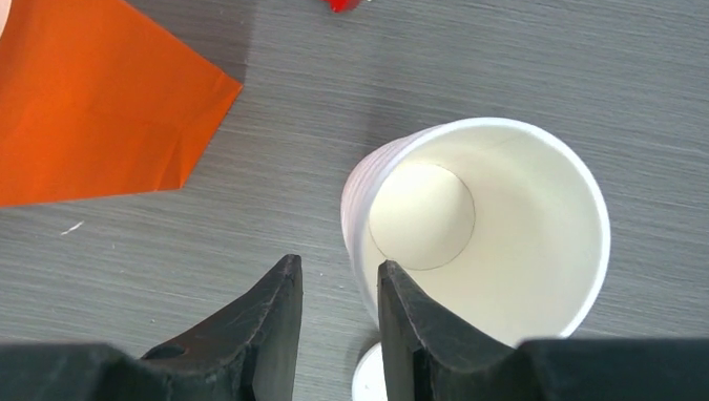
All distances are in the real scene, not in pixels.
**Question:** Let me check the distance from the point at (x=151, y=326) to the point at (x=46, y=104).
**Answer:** Approx. 280 mm

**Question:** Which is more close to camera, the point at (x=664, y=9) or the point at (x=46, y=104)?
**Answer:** The point at (x=46, y=104)

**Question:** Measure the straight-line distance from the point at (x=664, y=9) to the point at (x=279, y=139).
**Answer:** Approx. 362 mm

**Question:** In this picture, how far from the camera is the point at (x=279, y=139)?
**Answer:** Approx. 412 mm

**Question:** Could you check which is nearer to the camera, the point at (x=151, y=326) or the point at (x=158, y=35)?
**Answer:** The point at (x=158, y=35)

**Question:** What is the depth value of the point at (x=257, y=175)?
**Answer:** Approx. 414 mm

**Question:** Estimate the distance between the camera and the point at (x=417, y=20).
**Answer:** Approx. 408 mm

